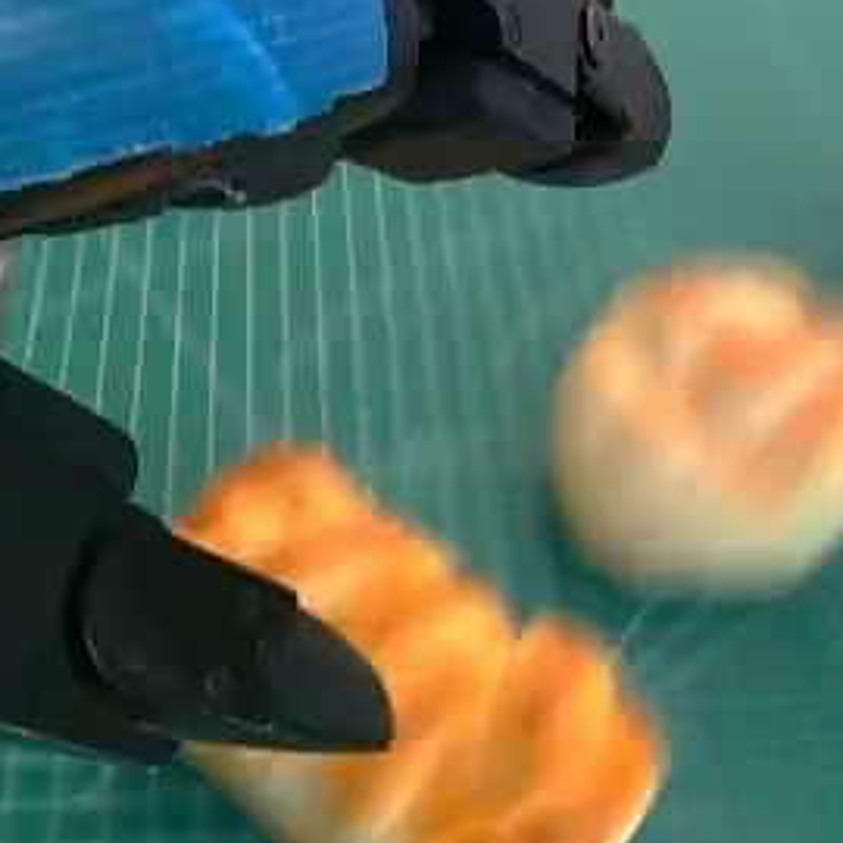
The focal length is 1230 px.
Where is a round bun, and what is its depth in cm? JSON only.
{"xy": [716, 426], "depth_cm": 26.5}
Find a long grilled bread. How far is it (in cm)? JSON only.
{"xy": [423, 747], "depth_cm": 19.9}
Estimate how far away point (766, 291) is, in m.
0.282
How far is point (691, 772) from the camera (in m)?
0.261
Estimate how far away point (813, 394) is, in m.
0.266
